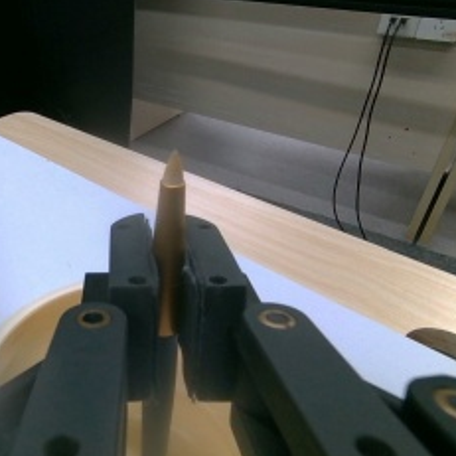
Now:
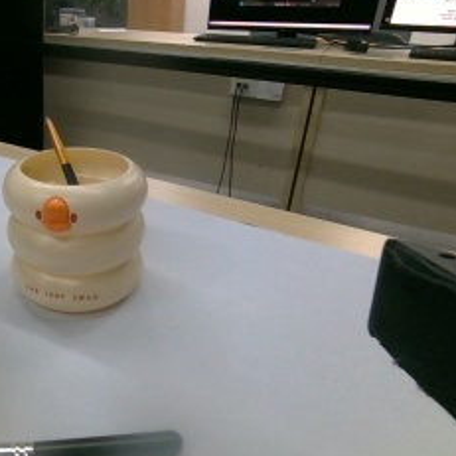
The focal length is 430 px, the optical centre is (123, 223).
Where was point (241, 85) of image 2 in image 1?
[397, 21]
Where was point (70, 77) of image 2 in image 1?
[167, 13]
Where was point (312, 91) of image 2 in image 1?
out of view
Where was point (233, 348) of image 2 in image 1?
out of view
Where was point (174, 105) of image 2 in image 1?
[297, 48]
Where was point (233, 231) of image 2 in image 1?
hidden
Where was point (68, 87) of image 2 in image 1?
[164, 25]
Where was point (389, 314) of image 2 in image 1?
on the gripper
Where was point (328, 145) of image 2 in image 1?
out of view
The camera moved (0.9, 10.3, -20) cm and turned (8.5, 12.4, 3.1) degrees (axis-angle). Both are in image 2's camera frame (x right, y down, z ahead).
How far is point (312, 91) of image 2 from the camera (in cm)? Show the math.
In image 1: out of view, so can't triangulate
Depth ≈ 136.2 cm
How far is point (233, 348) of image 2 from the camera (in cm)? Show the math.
In image 1: out of view, so can't triangulate
Depth ≈ 28.6 cm
